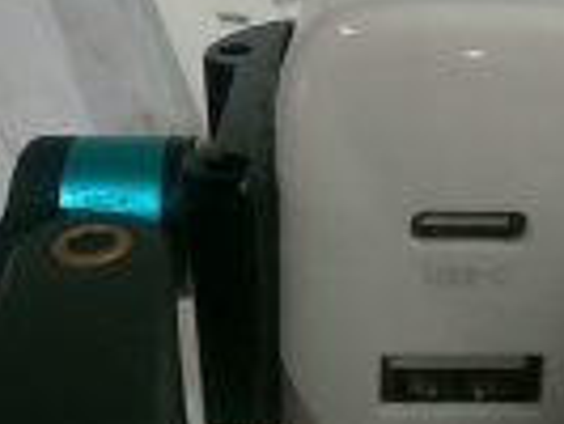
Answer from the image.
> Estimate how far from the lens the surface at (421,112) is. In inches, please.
3.2 in
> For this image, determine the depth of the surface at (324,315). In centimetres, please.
8.9 cm
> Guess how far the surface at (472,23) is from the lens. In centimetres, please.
7.9 cm
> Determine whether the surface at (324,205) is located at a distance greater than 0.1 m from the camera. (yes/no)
no
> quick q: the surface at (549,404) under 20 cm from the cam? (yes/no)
yes
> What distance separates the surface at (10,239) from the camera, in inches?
3.5 in
